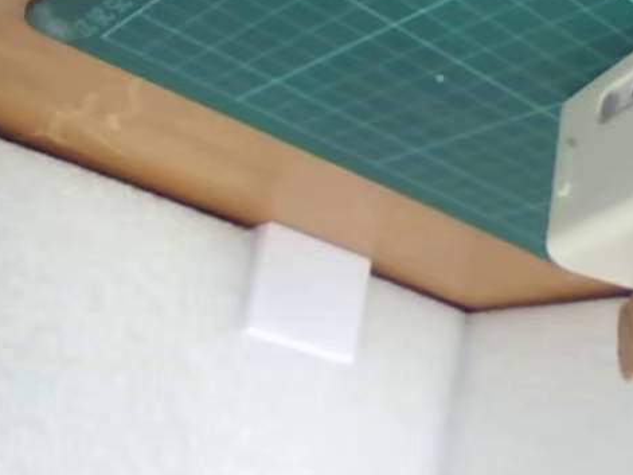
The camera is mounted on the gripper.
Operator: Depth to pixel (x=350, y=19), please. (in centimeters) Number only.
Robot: 34.4
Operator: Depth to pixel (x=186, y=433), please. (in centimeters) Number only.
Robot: 54.5
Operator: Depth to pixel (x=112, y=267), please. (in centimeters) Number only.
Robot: 53.6
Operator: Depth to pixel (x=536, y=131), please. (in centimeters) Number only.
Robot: 39.2
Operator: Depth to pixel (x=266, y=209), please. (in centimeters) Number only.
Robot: 56.4
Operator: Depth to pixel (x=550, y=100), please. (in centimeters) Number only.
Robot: 36.7
